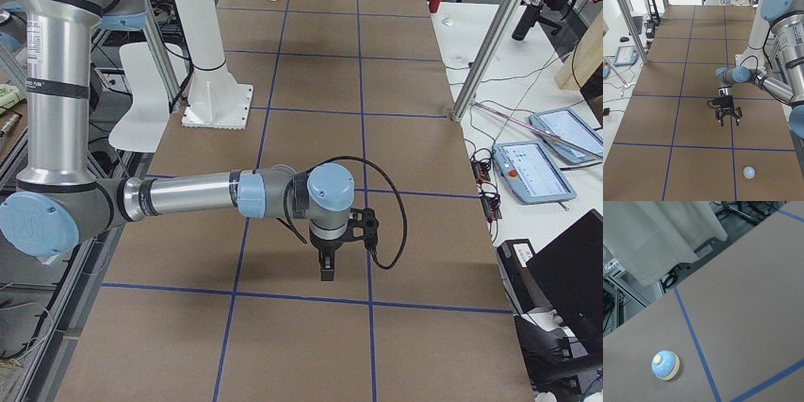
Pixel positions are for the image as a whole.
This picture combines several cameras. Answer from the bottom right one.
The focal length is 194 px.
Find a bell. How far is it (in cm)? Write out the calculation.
Pixel: (665, 364)
Opposite edges: (658, 377), (672, 352)
Apparent span = √((672 - 658)² + (377 - 352)²) = 29 px
Physical span ≈ 6.3 cm
Depth = focal length × physical span / apparent span = 194 × 6.3 / 29 = 42.1 cm
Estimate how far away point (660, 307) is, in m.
0.628
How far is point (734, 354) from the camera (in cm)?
39.8
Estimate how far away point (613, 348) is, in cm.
63.4
